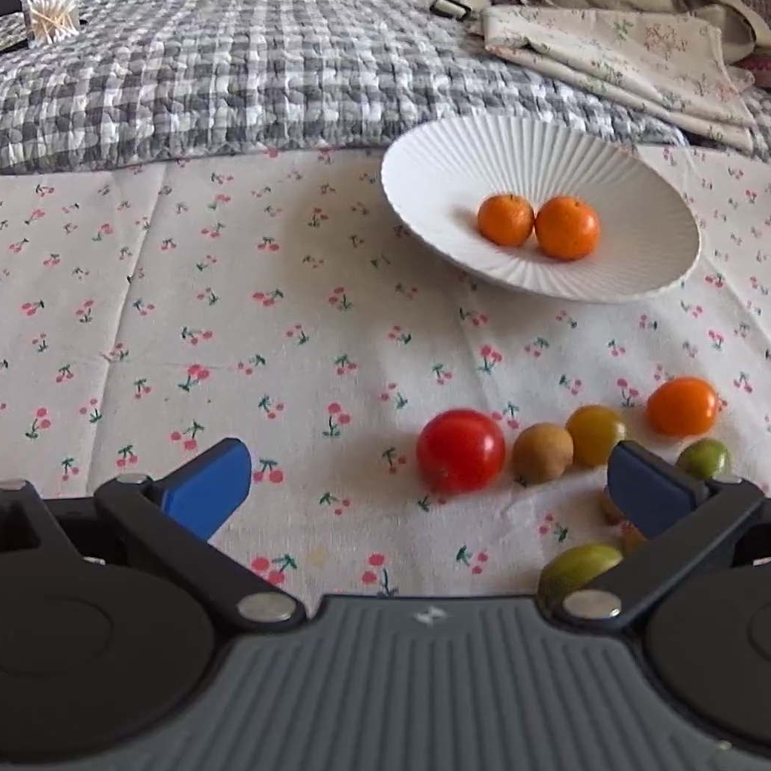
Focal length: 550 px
Prompt: Seen from the wrist camera, is moving the cherry-print cloth located at (95, 326) toward the orange tomato located at (566, 222) a move to the right or to the left?
Response: right

Prompt: Starting from the cherry-print cloth located at (95, 326), which way in the image do you go to reach the red tomato located at (463, 446): up or down?
Response: down

Prompt: relative to the cherry-print cloth located at (95, 326), is the red tomato located at (463, 446) left or right in the picture?
Response: right

